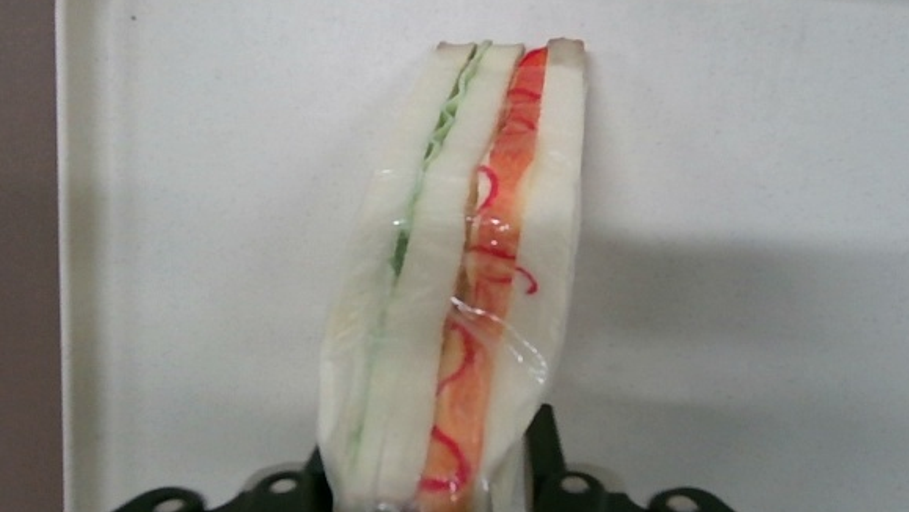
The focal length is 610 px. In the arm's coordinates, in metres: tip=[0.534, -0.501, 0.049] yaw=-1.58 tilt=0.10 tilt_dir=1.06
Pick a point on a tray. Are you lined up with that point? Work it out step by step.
Tray: at (777, 340)
Spot straight below the gripper: (448, 432)
Gap right in the picture: about 0.101 m
Gap up in the picture: about 0.014 m
Picture right, in the arm's axes = (cos(yaw), sin(yaw)) = (cos(-1.58), sin(-1.58)) = (-0.009, -1.000)
Picture up, in the arm's axes = (-sin(yaw), cos(yaw)) = (1.000, -0.009)
Move = gap right * picture right + gap up * picture up = 0.101 * (-0.009, -1.000) + 0.014 * (1.000, -0.009) = (0.013, -0.101) m
Target = tip + move = (0.534, -0.501) + (0.013, -0.101) = (0.547, -0.602) m
Length of the move = sqrt(0.013^2 + (-0.101)^2) = 0.102 m
Lined up (within 0.02 m)? 0.102 >= 0.02, so no
